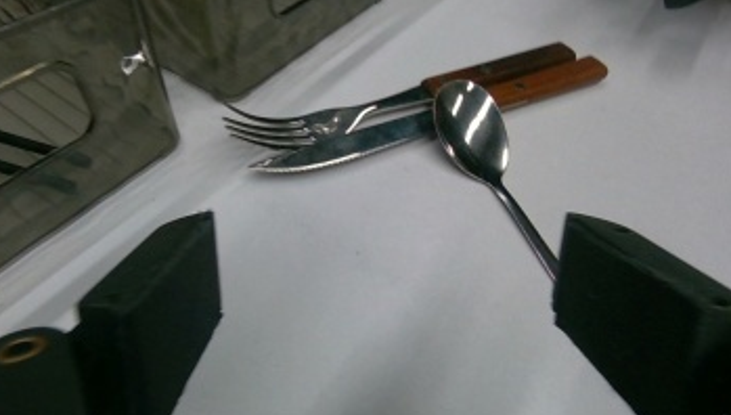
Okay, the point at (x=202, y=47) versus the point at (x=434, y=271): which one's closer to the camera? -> the point at (x=434, y=271)
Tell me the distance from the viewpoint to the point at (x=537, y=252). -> about 0.186 metres
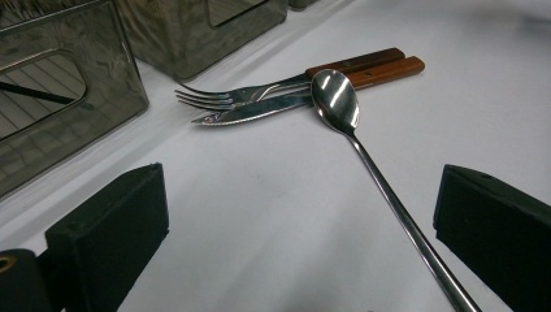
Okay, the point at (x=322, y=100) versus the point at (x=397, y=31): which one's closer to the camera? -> the point at (x=322, y=100)
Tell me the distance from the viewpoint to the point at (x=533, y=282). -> about 0.061 metres
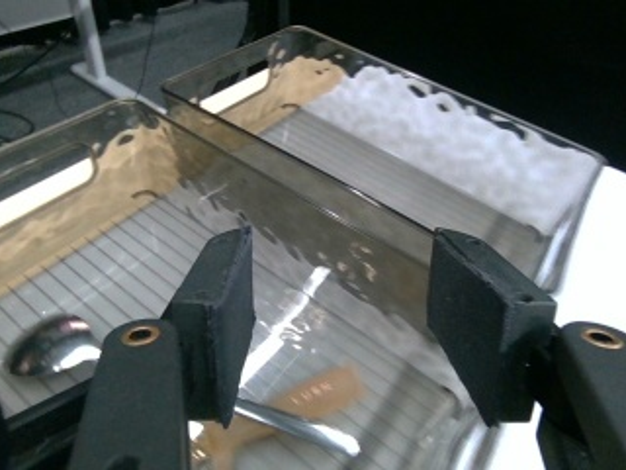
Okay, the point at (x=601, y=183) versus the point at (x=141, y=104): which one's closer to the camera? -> the point at (x=141, y=104)
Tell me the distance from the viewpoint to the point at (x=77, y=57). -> about 1.657 metres
